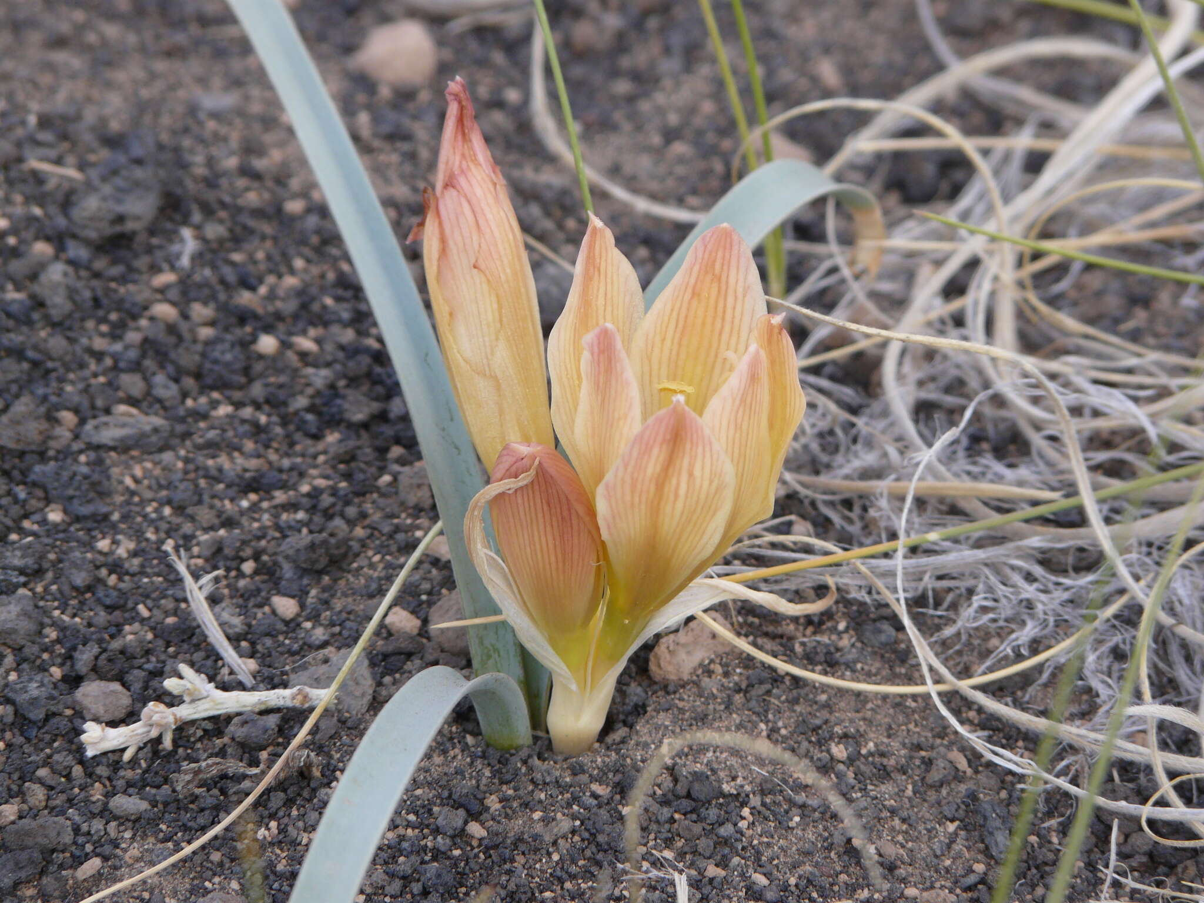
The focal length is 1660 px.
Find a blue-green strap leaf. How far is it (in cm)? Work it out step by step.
Location: (776, 206)
Opposite edges: (649, 286), (873, 196)
Span in pixels = √((873 - 649)² + (286 - 196)²) = 241 px
Physical span ≈ 2.7 cm
Depth = focal length × physical span / span in pixels = 1660 × 2.7 / 241 = 18.6 cm
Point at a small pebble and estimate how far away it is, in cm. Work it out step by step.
Location: (398, 54)
Opposite edges: (352, 57), (437, 52)
Span in pixels = √((437 - 352)² + (57 - 52)²) = 85 px
Physical span ≈ 1.4 cm
Depth = focal length × physical span / span in pixels = 1660 × 1.4 / 85 = 27.3 cm
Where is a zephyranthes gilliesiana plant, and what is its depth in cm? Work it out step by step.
Location: (613, 421)
Opposite edges: (459, 80), (594, 739)
Span in pixels = √((594 - 459)² + (739 - 80)²) = 673 px
Physical span ≈ 6.3 cm
Depth = focal length × physical span / span in pixels = 1660 × 6.3 / 673 = 15.5 cm
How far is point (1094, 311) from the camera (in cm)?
24.2
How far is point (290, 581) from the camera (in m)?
0.193
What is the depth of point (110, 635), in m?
0.184
